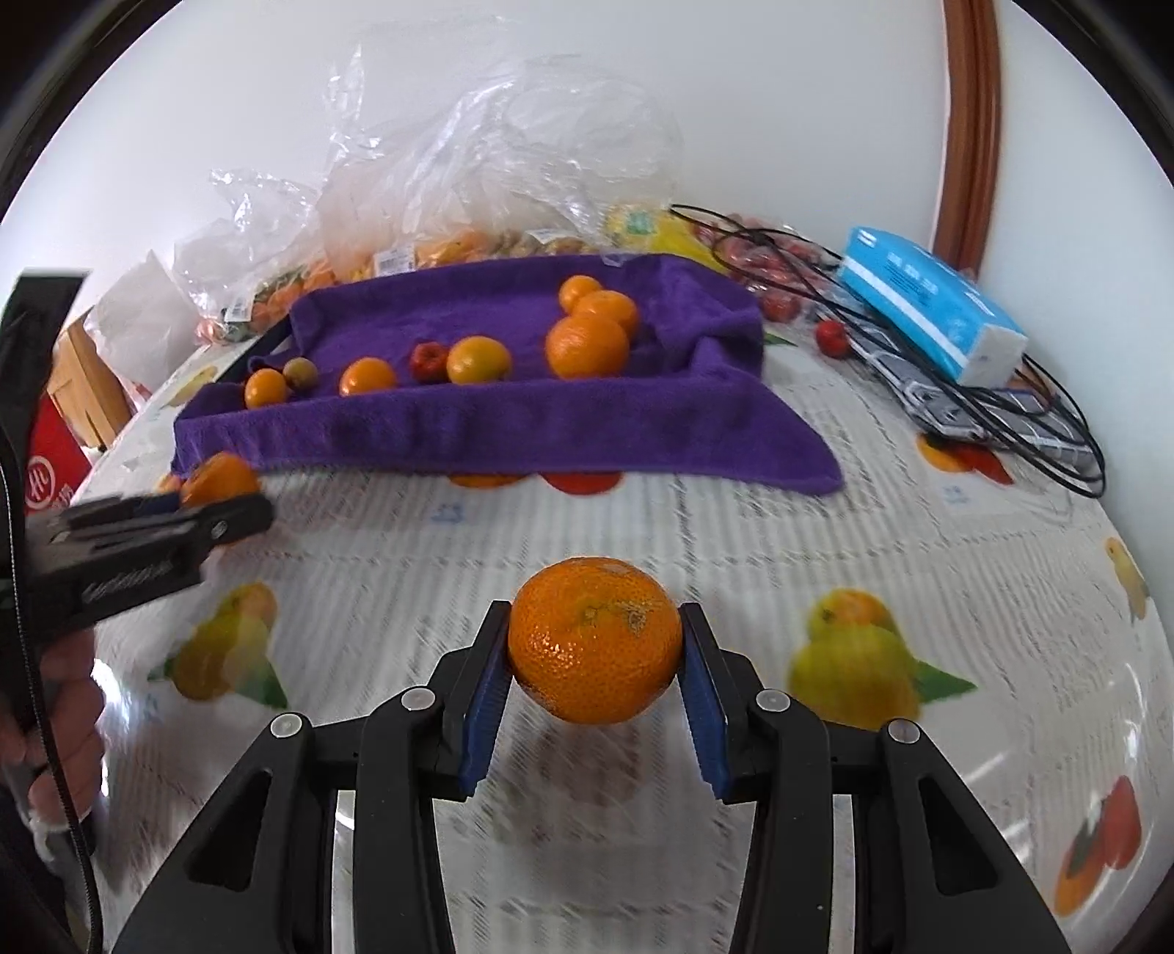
camera to the fuzzy purple towel distance pls -> 18.0 cm
camera to the medium orange at <593, 641> distance pls -> 9.1 cm
camera to the little red fruit at <430, 356> distance pls -> 23.8 cm
